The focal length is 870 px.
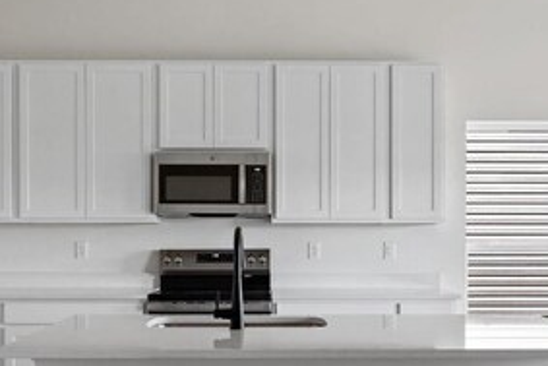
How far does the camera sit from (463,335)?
2830 mm

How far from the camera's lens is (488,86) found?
218 inches

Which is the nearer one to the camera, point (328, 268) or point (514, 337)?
point (514, 337)

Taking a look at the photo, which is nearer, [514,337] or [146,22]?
[514,337]

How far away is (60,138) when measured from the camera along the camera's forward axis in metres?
5.22

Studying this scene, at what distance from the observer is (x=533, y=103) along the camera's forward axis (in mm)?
5545

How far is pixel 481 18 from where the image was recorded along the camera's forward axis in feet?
18.3

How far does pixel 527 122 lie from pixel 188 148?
214 cm

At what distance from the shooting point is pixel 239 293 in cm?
300

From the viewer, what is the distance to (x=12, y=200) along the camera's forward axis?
5206 millimetres

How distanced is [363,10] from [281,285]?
1817 millimetres

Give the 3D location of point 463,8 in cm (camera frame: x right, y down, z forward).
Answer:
(120, -110, 559)

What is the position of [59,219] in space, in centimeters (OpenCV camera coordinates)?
(-129, 22, 521)

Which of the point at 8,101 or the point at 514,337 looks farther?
the point at 8,101

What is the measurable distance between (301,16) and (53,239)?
83.0 inches

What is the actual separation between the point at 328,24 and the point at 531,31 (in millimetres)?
1286

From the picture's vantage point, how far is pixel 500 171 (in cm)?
559

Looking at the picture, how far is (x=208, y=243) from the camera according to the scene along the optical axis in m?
5.48

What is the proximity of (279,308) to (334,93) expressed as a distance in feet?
4.32

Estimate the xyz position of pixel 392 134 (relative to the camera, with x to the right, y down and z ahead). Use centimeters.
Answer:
(70, -28, 521)

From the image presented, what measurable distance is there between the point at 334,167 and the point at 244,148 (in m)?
0.55
